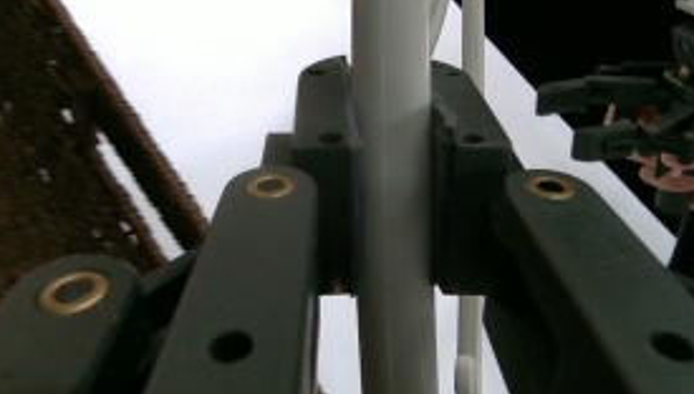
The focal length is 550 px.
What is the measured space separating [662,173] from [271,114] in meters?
0.296

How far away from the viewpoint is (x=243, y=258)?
6.7cm

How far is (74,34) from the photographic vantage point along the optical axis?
0.755ft

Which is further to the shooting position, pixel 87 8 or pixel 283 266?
pixel 87 8

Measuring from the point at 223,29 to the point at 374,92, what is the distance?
0.395 meters

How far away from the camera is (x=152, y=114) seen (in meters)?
0.372

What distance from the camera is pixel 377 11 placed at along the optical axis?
0.295 ft

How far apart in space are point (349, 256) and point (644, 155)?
1.092ft

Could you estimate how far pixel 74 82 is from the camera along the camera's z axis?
0.790ft

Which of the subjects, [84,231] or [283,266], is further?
[84,231]

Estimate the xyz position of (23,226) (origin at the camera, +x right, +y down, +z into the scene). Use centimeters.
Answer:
(-17.2, 1.5, 29.2)

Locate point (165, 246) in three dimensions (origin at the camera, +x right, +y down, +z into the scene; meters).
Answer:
(-0.107, 0.029, 0.326)

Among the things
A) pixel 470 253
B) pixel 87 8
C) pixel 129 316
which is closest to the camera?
pixel 129 316

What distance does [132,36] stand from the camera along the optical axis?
399 mm

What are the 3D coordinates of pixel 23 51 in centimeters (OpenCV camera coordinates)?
(-16.3, -7.3, 27.0)

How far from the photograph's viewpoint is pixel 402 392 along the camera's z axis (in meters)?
0.099

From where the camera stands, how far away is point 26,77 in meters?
0.278

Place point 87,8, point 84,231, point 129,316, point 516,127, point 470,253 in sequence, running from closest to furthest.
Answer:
1. point 129,316
2. point 470,253
3. point 84,231
4. point 87,8
5. point 516,127

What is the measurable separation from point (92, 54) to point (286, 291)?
0.207 meters

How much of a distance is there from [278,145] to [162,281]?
3.3 centimetres

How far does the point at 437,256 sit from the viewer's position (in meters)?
0.094

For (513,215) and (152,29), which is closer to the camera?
(513,215)

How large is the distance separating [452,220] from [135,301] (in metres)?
0.049
